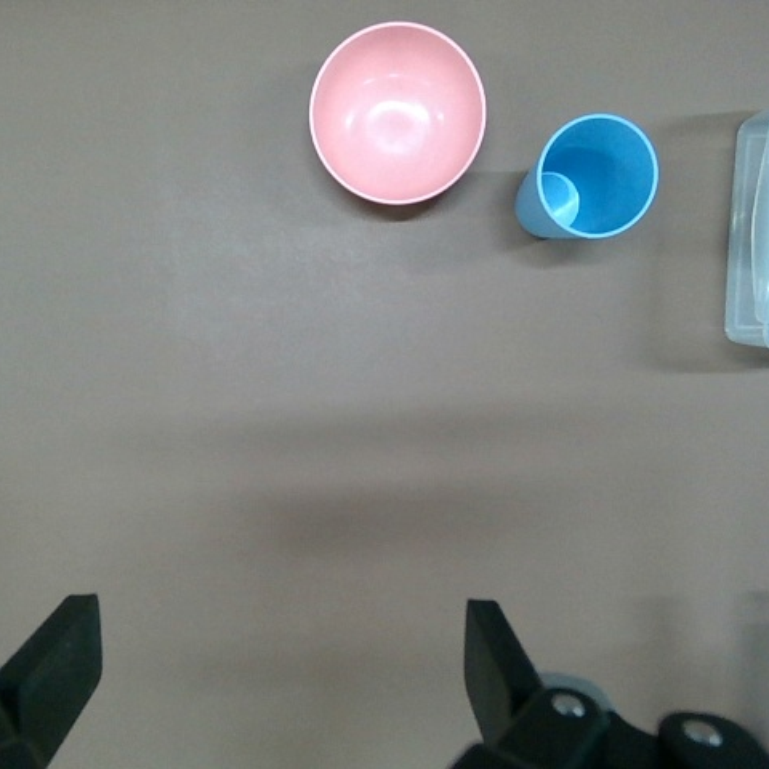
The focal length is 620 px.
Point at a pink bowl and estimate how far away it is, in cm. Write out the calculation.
Pixel: (398, 96)
Edge pixels: (310, 113), (484, 113)
Apparent size = 484 - 310 = 174 px
True size ≈ 13.5 cm
Distance from the camera = focal length × true size / apparent size = 620 × 13.5 / 174 = 48.1 cm
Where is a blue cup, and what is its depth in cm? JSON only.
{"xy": [590, 185], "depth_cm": 50.1}
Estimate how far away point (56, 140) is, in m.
0.532
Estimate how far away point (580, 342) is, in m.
0.541
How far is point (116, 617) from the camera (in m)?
0.575
